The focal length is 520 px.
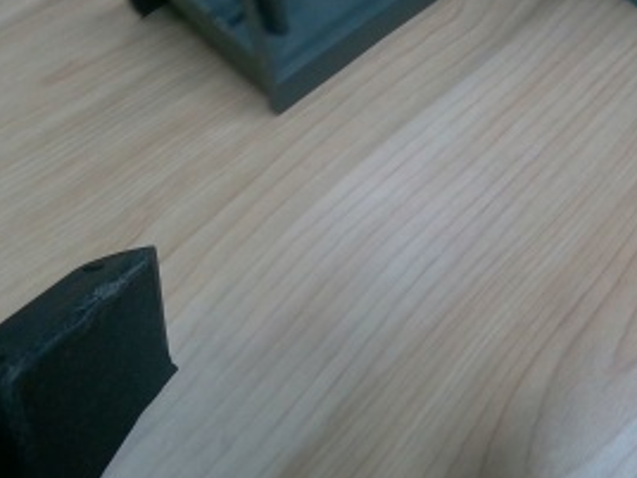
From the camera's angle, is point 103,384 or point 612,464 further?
point 612,464

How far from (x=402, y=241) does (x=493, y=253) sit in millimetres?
28

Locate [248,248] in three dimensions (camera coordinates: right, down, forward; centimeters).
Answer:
(-2.2, 0.3, 16.4)

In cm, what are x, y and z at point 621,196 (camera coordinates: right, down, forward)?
(9.8, -1.4, 16.0)

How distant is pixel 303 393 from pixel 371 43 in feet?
0.467

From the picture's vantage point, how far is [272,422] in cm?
13.5

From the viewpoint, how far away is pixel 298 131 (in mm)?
190

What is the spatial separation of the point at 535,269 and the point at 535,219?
0.060 ft

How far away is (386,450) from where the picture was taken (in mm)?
128

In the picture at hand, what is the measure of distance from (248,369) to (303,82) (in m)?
0.107

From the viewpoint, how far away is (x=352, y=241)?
0.162 meters

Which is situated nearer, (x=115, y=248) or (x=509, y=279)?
(x=509, y=279)

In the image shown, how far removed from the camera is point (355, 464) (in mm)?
127

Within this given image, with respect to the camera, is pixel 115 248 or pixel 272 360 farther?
pixel 115 248

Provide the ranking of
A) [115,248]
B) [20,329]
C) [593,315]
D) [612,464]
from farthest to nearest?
[115,248]
[593,315]
[612,464]
[20,329]

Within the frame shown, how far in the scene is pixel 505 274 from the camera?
0.491ft

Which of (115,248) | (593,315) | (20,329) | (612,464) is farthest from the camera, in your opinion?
(115,248)

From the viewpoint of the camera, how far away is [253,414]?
137 mm

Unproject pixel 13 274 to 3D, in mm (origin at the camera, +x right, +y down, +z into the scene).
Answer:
(-95, 11, 169)

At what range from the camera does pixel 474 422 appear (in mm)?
129

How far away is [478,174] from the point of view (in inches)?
6.71

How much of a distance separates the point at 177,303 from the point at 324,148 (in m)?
0.073

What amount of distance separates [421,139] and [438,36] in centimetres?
5.7
